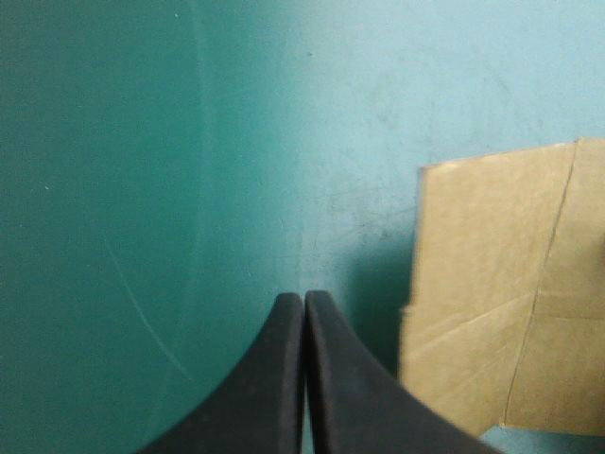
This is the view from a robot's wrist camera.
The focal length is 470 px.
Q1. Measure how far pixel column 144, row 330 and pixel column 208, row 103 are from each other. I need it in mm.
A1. 155 mm

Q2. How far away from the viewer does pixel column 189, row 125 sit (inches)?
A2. 12.6 in

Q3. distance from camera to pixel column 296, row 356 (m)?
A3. 0.088 m

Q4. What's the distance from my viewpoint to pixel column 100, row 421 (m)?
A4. 0.276 m

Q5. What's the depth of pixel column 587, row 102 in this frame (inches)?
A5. 13.0 in

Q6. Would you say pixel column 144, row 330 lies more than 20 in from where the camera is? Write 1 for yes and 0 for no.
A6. 0

